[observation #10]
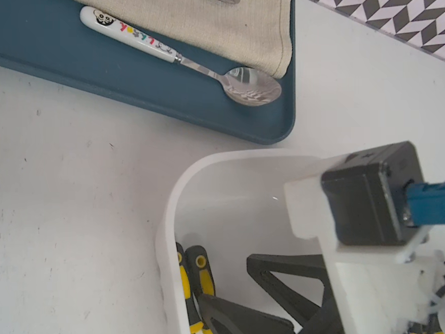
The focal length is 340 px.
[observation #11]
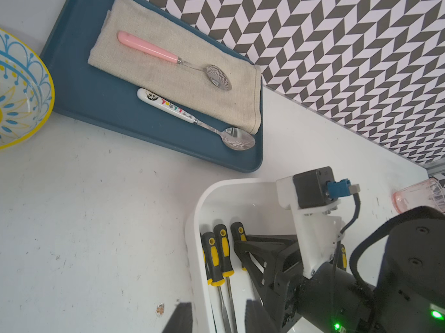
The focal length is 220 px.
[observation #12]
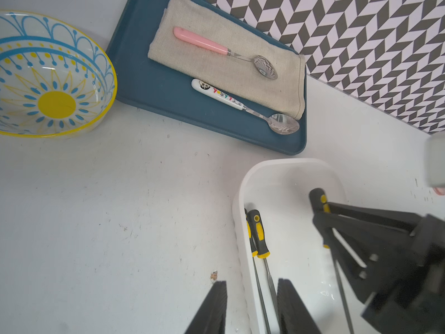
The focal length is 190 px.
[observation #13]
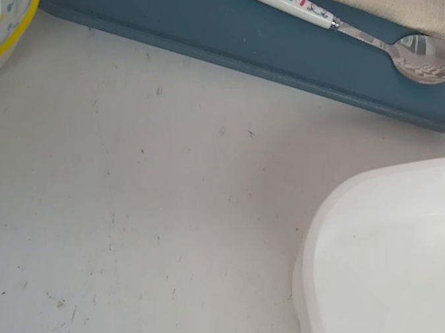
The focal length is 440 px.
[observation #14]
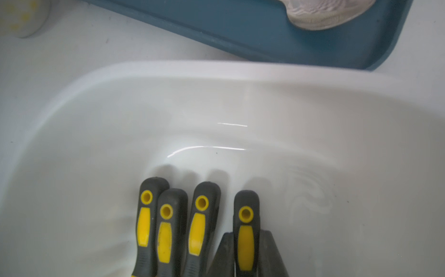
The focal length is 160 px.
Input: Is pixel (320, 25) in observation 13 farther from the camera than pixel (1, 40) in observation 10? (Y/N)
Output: Y.
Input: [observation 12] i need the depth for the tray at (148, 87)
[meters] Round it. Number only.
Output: 0.29
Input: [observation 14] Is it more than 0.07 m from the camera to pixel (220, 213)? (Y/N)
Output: Y.
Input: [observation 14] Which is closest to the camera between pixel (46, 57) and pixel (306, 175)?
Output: pixel (306, 175)
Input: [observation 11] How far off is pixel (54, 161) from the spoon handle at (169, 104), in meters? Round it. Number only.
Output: 0.17
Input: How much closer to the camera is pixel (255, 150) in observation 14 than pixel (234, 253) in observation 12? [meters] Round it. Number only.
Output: 0.15
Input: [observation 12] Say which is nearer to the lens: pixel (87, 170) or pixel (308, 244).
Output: pixel (87, 170)
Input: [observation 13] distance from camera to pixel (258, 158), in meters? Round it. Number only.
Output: 0.29
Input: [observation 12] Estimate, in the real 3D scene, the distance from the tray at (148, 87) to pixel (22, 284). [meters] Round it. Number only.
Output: 0.25
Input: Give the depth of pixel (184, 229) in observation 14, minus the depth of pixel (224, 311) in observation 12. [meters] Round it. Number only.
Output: 0.03
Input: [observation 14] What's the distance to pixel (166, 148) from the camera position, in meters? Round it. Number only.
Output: 0.11
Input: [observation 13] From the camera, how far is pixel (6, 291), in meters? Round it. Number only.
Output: 0.25
